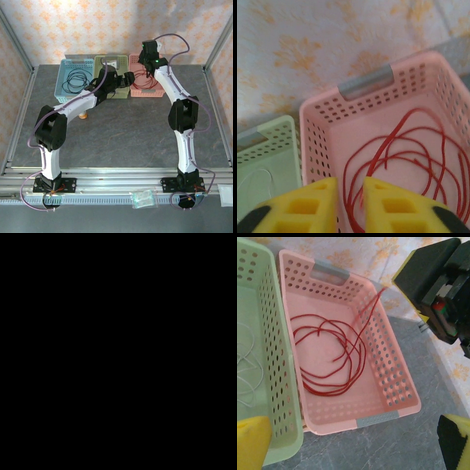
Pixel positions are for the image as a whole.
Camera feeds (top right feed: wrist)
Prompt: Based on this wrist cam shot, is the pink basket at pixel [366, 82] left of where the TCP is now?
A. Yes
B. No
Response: B

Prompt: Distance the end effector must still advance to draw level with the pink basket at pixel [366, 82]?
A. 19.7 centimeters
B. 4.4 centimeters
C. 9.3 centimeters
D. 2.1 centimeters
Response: A

